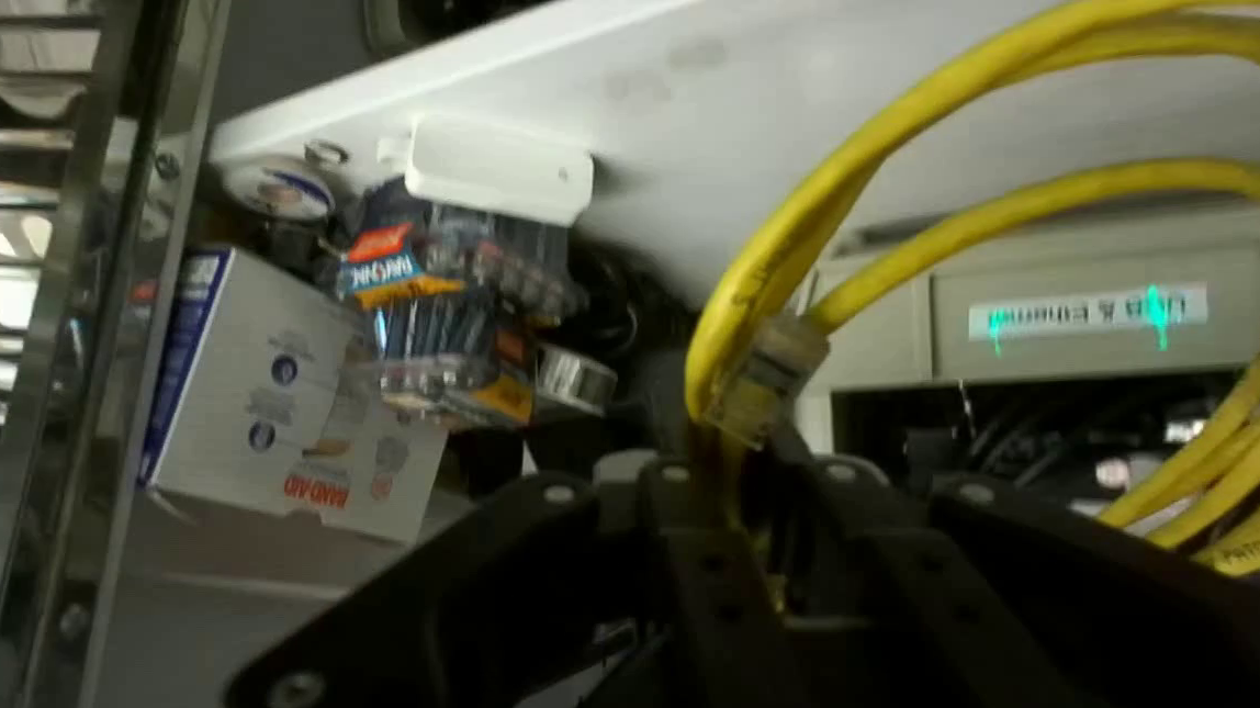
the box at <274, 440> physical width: 11.5 centimeters.
